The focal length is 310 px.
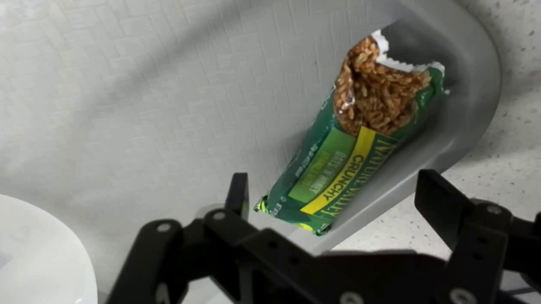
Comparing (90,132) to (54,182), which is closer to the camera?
(90,132)

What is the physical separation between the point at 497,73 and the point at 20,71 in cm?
23.8

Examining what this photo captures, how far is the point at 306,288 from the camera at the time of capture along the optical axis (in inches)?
2.88

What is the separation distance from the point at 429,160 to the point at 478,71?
51 mm

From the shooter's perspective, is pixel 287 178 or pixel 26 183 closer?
pixel 287 178

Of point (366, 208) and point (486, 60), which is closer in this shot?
point (486, 60)

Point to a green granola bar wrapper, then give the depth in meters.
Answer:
(335, 169), 0.158 meters

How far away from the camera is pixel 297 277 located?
3.03 inches

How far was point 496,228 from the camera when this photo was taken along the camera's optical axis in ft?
0.33

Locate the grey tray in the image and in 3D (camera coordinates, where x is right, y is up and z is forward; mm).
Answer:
[168, 126], at (-60, 15, 185)

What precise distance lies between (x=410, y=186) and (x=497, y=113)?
5.7 centimetres

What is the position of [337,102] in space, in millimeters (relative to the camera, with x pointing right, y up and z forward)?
(30, 22, 140)

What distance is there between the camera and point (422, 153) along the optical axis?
0.542 feet

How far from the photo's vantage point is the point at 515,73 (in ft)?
0.47

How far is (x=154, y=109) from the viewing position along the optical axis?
178 mm

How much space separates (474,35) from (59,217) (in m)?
0.30

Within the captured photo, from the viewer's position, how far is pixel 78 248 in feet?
0.86

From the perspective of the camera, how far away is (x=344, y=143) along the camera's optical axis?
148 millimetres

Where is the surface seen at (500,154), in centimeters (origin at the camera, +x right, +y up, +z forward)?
(12.8, -0.2, 17.3)
